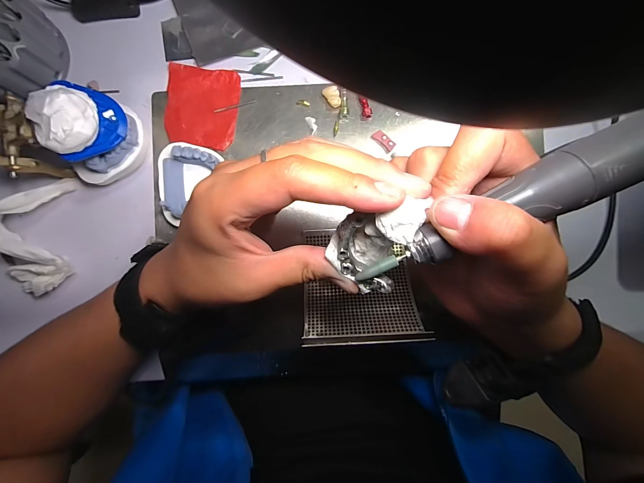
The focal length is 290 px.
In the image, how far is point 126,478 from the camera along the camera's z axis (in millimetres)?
222

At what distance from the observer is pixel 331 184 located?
126 mm

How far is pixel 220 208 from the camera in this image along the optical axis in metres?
0.139

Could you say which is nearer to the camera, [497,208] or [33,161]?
[497,208]

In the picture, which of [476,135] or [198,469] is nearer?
[476,135]

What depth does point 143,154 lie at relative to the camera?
0.285m

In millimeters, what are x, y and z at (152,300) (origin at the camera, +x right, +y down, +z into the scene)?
(-112, 39, 193)

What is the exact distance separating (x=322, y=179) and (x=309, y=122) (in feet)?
0.632

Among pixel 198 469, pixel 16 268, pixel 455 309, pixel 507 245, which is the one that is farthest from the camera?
pixel 16 268

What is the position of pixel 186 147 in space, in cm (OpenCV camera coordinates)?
(-12.3, -8.5, 26.6)

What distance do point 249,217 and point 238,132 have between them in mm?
193

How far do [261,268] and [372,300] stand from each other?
13.8 cm

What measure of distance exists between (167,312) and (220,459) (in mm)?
153

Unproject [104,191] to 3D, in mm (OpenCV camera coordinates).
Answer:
(-222, -51, 298)

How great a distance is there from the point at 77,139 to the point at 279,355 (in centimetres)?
25.7

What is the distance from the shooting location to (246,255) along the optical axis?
161 millimetres

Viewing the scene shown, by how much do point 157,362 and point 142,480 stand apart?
9.9 centimetres

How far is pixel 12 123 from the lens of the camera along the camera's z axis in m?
0.246

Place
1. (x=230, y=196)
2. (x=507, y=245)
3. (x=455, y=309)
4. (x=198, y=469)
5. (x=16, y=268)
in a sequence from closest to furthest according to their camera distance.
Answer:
(x=507, y=245) → (x=230, y=196) → (x=455, y=309) → (x=198, y=469) → (x=16, y=268)

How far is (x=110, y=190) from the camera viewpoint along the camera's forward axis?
29.8 centimetres

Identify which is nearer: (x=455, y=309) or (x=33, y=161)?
(x=455, y=309)

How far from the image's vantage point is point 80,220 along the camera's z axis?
299mm

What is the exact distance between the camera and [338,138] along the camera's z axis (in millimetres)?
298
